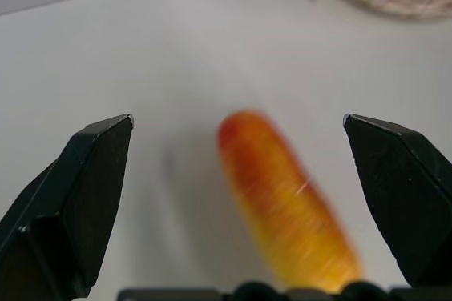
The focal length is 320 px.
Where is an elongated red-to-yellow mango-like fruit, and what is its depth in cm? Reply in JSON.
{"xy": [304, 242], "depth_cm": 15.6}
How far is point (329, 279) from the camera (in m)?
0.15
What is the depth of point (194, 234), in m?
0.19
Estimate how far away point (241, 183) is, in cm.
17.8
